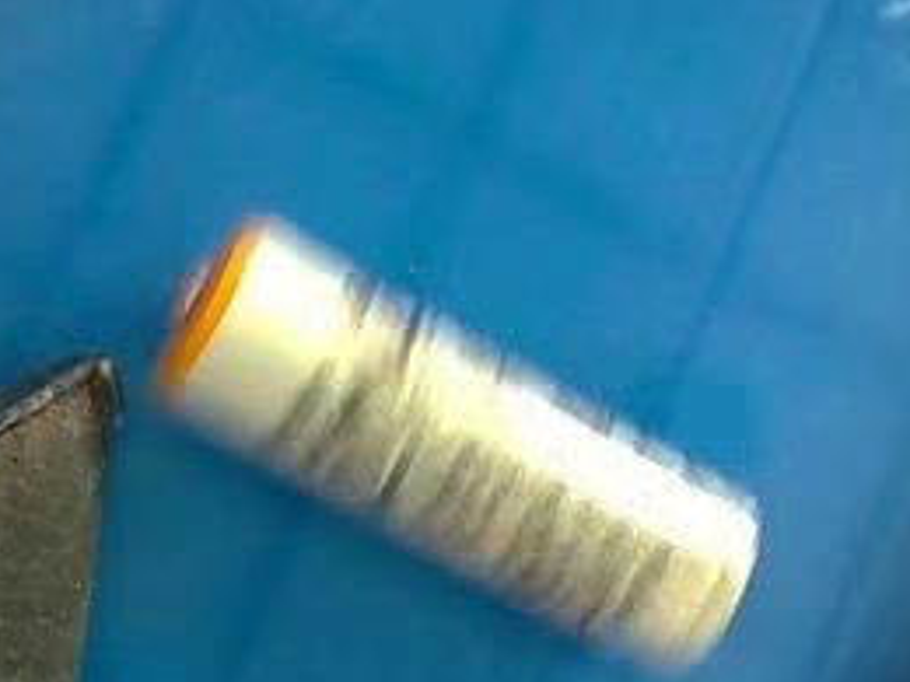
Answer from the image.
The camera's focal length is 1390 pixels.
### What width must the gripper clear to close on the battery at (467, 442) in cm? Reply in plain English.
1.7 centimeters

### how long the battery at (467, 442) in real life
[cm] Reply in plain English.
It's about 5.2 centimeters long.

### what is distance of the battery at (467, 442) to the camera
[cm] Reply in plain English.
10.5 centimeters, roughly.

